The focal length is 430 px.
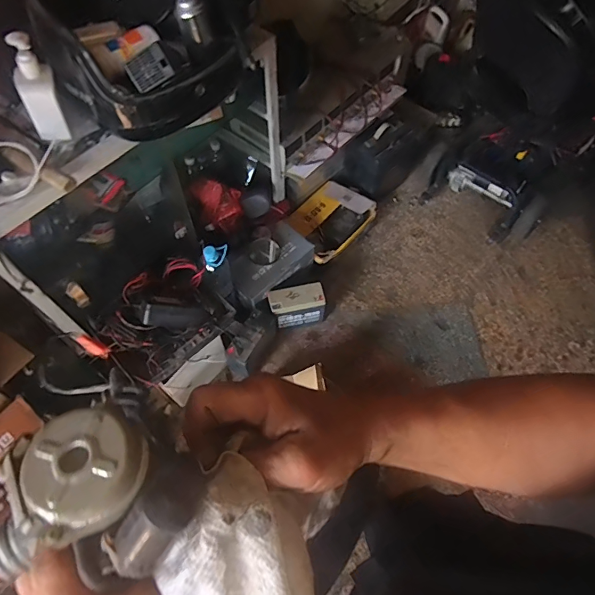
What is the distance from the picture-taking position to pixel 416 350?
4.632 ft

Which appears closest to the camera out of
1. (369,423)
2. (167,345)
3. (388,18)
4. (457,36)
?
(369,423)

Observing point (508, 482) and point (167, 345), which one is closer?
point (508, 482)

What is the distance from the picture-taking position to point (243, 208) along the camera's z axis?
135.6cm

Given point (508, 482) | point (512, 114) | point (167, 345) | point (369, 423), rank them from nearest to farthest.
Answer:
point (369, 423)
point (508, 482)
point (167, 345)
point (512, 114)

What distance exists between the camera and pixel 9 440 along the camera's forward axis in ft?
3.025

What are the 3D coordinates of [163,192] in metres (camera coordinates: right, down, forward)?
(-0.426, -0.335, 1.371)

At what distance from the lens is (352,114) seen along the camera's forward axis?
1.429 metres

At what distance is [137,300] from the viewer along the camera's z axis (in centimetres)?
110.0

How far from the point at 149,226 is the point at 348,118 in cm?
73.7

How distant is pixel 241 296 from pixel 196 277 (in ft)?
0.851

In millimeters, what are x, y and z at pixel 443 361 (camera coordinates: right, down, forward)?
(476, 209, 1392)

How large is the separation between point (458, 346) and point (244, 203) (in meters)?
0.841

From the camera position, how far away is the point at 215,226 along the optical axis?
1358mm

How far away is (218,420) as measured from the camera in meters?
0.247

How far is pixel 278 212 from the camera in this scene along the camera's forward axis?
1.432m

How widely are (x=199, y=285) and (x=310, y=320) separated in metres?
0.418

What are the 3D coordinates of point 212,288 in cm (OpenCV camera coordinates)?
(-23.3, -2.3, 117.9)

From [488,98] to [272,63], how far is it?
2.393 ft

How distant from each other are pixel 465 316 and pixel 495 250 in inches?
12.27

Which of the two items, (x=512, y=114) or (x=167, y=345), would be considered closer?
(x=167, y=345)

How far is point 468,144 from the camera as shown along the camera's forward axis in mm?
1766

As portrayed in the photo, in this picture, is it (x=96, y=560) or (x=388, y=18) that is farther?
(x=388, y=18)
